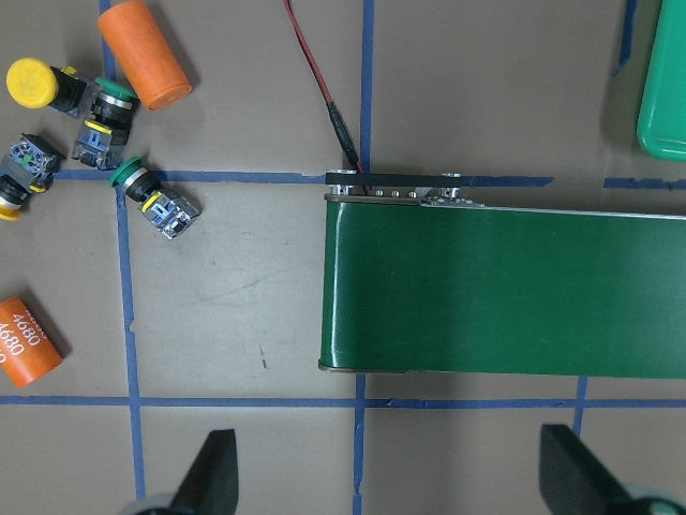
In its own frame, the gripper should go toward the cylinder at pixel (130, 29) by 20 centimetres to the left and 22 centimetres up.
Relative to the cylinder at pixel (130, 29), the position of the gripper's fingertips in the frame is lower.
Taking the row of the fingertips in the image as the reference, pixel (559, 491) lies below it.
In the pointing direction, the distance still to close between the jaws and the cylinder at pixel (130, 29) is 28 centimetres.
